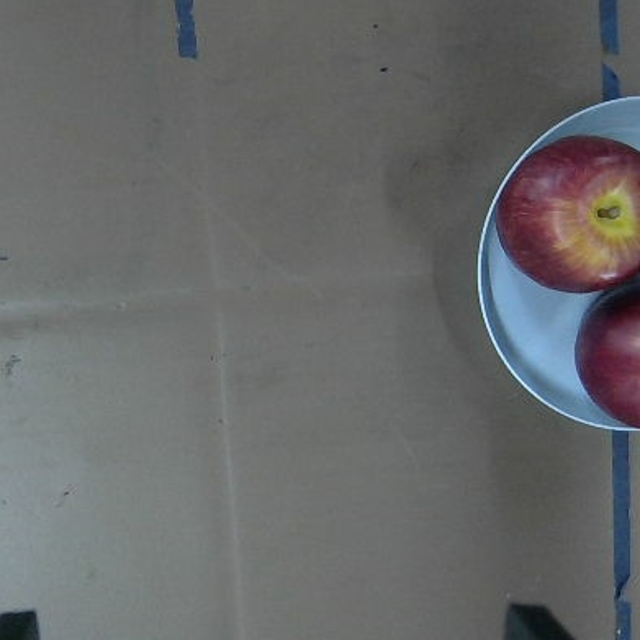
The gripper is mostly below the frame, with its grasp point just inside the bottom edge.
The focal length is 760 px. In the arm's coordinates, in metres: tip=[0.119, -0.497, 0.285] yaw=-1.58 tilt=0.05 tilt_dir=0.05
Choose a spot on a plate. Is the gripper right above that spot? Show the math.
Plate: at (532, 320)
Where the gripper would land: (236, 432)
Gap right in the image ≈ 0.166 m
Gap up in the image ≈ 0.063 m
Image right, in the arm's axes = (cos(yaw), sin(yaw)) = (cos(-1.58), sin(-1.58)) = (-0.009, -1.000)
Image up, in the arm's axes = (-sin(yaw), cos(yaw)) = (1.000, -0.009)
Move = gap right × image right + gap up × image up = 0.166 × (-0.009, -1.000) + 0.063 × (1.000, -0.009) = (0.062, -0.167) m
New position = tip + move = (0.119, -0.497) + (0.062, -0.167) = (0.181, -0.664) m
Length of the move = √(0.062² + (-0.167)²) = 0.178 m
Lined up (within 0.02 m)? 0.178 ≥ 0.02, so no
